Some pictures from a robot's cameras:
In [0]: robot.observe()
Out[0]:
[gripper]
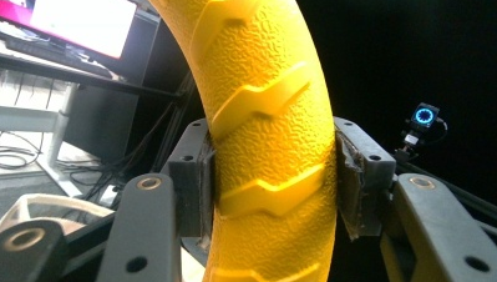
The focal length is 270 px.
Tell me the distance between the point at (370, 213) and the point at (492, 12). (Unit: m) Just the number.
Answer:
1.201
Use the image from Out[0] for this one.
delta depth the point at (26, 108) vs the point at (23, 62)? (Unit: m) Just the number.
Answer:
0.722
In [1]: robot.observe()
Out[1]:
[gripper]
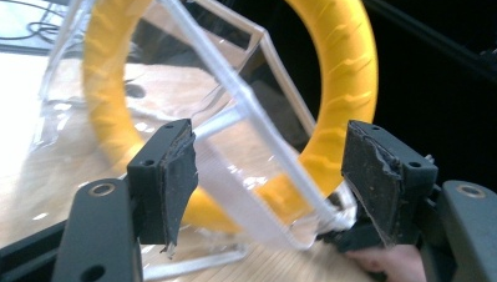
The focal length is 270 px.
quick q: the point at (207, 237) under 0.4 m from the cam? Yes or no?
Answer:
yes
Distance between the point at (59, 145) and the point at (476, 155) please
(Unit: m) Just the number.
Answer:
1.234
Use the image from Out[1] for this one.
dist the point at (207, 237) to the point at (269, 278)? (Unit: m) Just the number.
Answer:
0.082
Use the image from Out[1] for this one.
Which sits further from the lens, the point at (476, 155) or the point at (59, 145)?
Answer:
point at (476, 155)
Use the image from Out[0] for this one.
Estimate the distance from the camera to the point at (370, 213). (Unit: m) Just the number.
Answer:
0.080
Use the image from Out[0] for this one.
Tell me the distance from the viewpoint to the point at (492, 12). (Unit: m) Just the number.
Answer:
0.883
